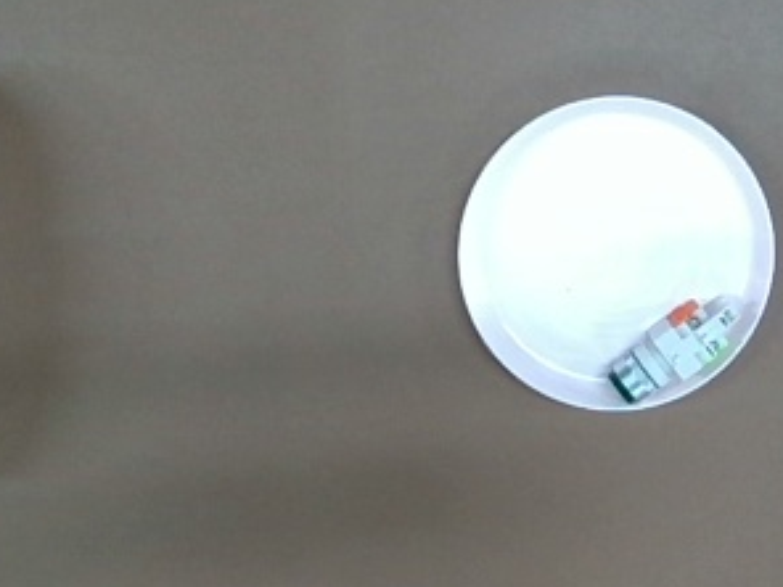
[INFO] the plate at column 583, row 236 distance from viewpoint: 0.613 m
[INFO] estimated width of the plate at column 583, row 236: 0.185 m
